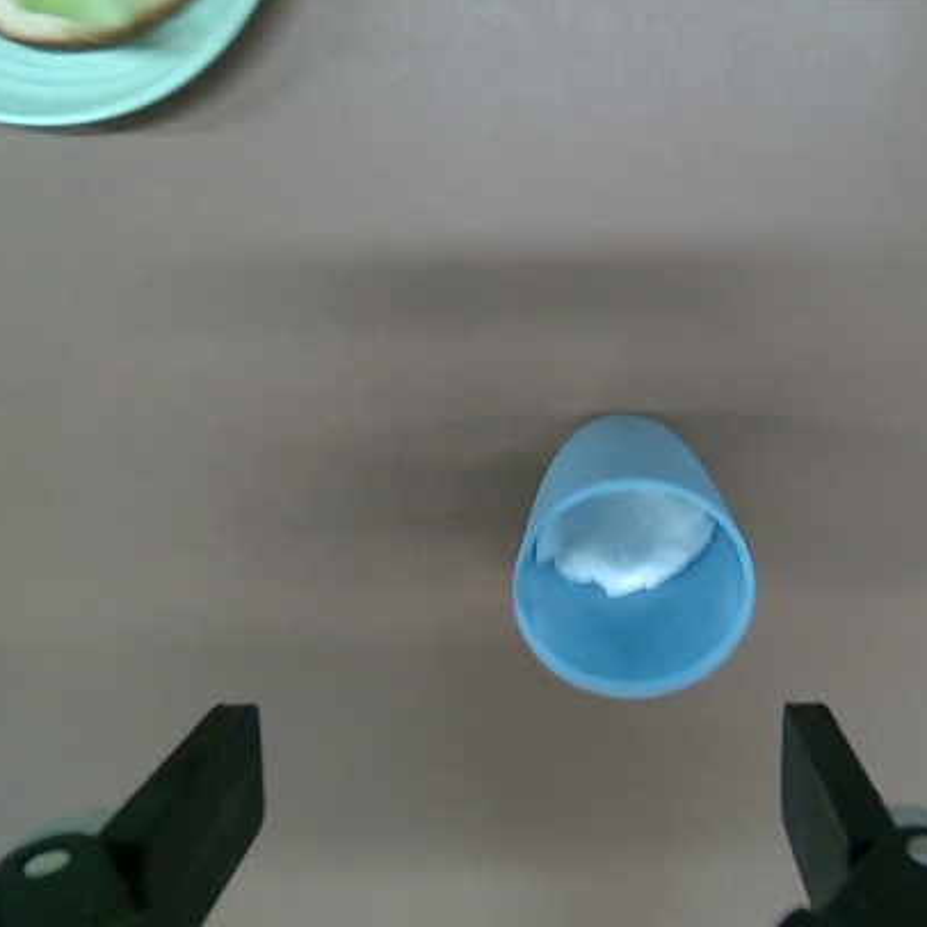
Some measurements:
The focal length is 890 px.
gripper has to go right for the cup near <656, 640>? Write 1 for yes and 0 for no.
1
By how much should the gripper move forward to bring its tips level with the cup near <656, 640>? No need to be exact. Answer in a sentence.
Moving straight along its axis, the tool tip reaches the level of the cup near <656, 640> after 160 mm.
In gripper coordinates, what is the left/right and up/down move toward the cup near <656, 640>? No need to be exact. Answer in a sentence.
To line the gripper up with the cup near <656, 640> in its own frame, it should move 38 mm to the right and 45 mm down.
